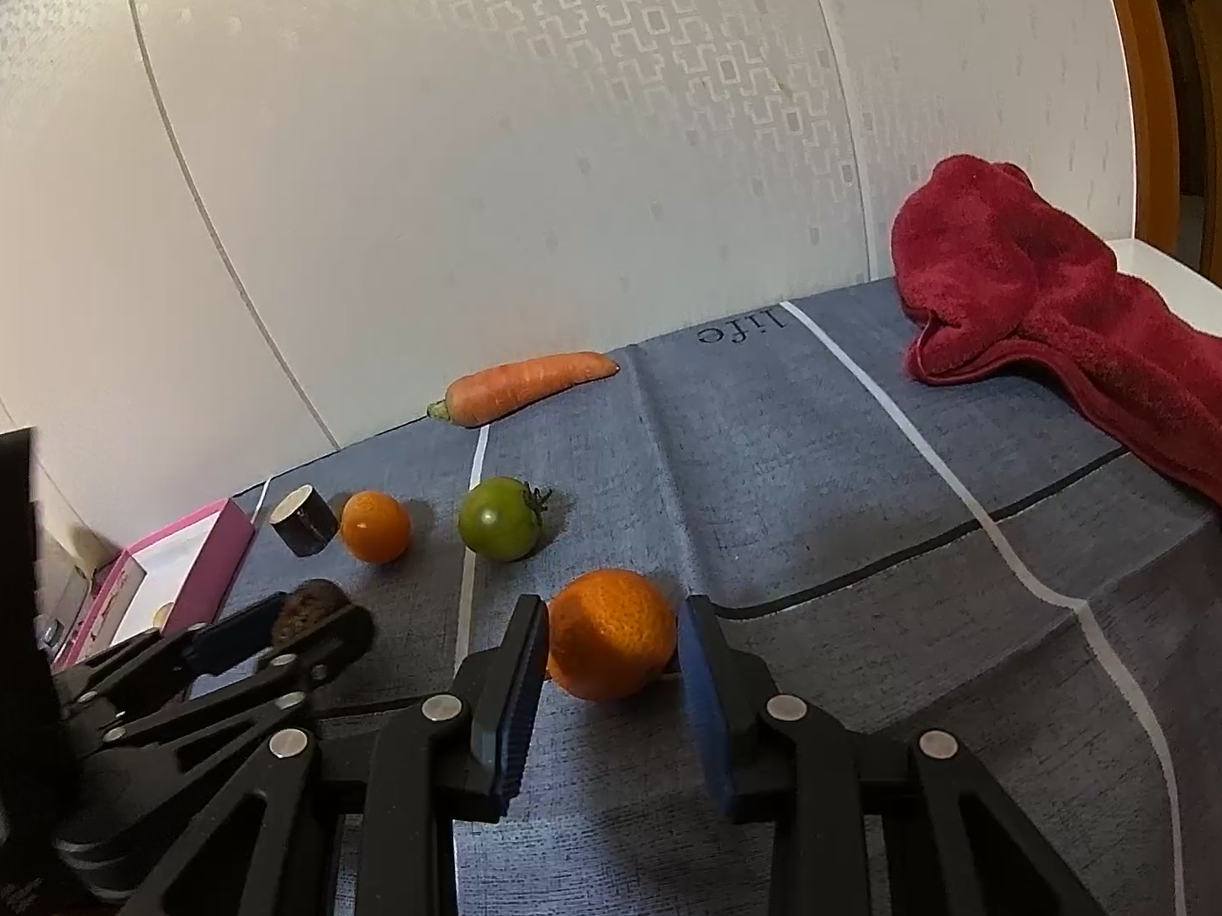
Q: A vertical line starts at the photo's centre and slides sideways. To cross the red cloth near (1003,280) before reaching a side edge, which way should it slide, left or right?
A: right
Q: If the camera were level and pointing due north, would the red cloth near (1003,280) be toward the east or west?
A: east
